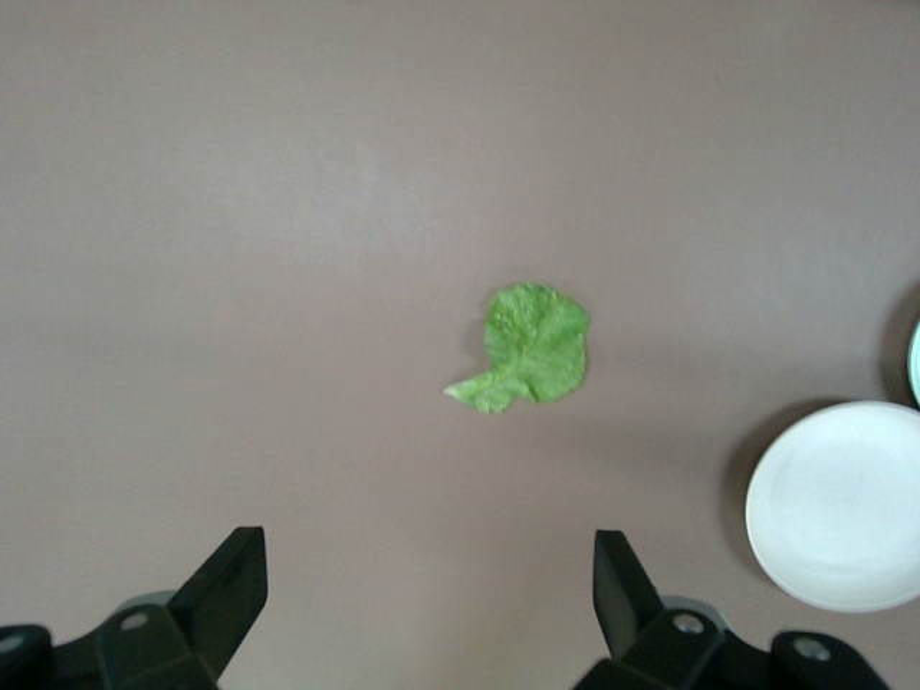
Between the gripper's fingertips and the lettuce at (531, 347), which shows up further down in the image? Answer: the gripper's fingertips
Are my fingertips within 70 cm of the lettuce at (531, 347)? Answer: yes
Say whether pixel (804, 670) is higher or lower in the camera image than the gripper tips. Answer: lower
